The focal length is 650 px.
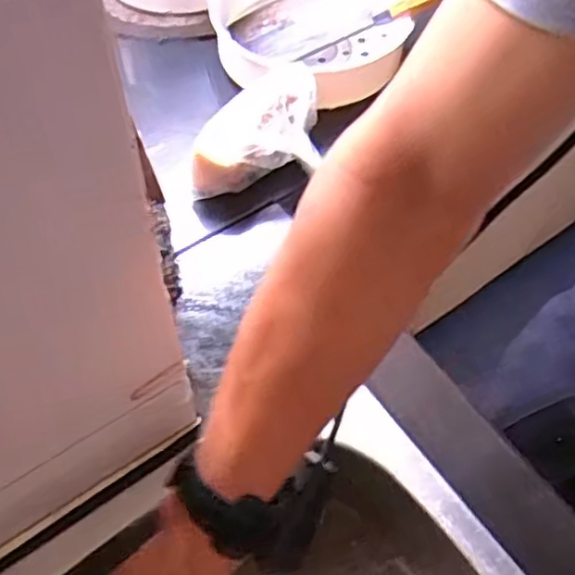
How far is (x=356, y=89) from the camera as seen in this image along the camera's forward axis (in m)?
0.672

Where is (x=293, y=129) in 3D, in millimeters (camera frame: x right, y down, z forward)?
(5, -149, 603)

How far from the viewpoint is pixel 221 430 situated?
347 mm

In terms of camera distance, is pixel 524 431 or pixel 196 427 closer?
pixel 196 427

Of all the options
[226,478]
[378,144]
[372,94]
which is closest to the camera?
[378,144]

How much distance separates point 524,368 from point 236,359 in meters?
0.344

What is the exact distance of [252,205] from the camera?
62.5 cm

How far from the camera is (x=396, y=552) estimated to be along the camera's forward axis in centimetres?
54.8

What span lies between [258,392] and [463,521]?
8.65 inches

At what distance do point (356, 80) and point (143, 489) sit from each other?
1.457 ft

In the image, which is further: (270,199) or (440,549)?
(270,199)

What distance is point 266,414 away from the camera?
1.087ft

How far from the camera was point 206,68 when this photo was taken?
724 mm

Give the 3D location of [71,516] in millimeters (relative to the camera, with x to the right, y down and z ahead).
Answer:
(-154, 162, 464)

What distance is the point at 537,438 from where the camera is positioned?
23.21 inches

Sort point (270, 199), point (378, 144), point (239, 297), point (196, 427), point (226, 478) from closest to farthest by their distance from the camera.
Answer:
point (378, 144) → point (226, 478) → point (196, 427) → point (239, 297) → point (270, 199)

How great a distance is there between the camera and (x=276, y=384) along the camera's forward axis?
1.067 ft

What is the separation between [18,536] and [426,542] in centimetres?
31.7

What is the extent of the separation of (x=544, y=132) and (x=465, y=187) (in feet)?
0.126

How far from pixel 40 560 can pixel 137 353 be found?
151 mm

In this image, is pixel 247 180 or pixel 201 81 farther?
pixel 201 81

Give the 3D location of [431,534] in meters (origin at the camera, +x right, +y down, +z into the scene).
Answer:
(0.117, 0.201, 0.548)

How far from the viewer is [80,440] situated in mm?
466
